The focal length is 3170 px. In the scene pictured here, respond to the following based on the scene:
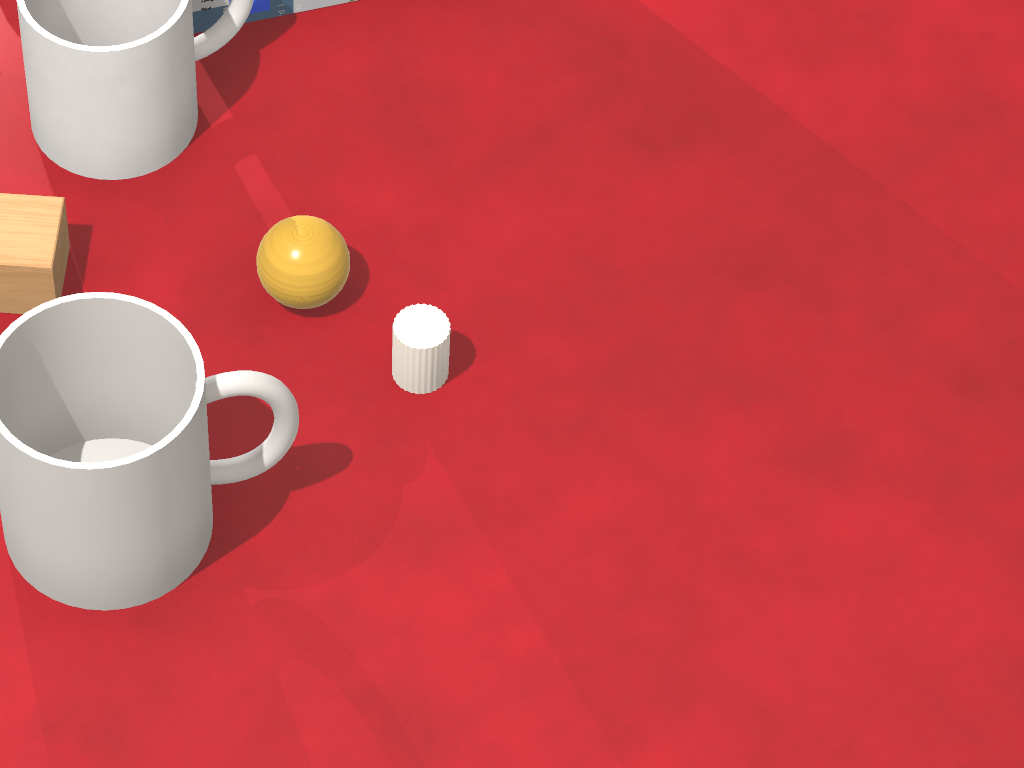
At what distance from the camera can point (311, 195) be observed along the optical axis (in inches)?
54.93

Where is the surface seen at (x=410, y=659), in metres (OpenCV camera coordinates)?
(-0.040, 0.109, 1.255)

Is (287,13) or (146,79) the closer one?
(146,79)

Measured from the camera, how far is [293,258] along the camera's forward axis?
132.7 centimetres

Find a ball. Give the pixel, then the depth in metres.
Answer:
(303, 262), 1.327 metres

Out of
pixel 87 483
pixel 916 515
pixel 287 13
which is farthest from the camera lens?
pixel 287 13

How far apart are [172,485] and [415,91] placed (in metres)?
0.291

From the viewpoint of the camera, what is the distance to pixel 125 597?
1.257 meters

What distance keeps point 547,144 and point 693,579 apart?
23.8 cm

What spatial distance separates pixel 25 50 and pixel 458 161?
7.75 inches

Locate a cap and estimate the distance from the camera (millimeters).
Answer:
(420,348), 1308 millimeters

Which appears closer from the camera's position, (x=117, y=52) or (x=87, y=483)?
(x=87, y=483)

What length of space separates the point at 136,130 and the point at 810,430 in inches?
12.54

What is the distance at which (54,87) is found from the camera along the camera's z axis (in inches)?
53.39

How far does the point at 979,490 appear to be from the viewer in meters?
1.316

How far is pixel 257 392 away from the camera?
1231mm

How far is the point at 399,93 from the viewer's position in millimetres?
1433

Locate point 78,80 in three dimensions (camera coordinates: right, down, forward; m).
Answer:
(-0.184, -0.129, 1.345)

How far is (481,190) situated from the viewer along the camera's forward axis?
55.17 inches
